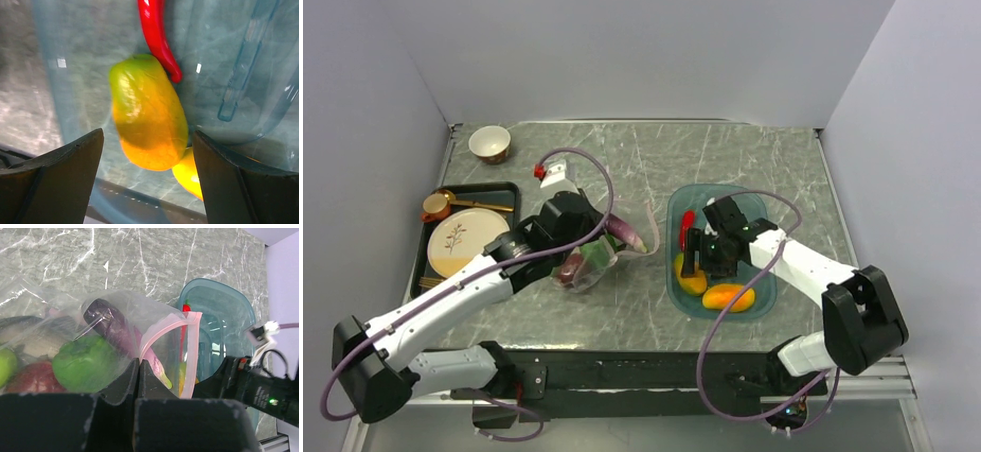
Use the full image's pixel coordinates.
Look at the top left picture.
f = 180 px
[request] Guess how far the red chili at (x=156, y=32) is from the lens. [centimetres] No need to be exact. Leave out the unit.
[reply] 14
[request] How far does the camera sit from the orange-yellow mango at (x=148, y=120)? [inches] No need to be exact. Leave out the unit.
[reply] 6
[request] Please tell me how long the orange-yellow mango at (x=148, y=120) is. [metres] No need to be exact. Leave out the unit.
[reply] 0.10
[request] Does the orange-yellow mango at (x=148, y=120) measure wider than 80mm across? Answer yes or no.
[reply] No
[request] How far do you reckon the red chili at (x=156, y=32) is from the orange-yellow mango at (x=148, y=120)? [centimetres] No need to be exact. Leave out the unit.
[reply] 7
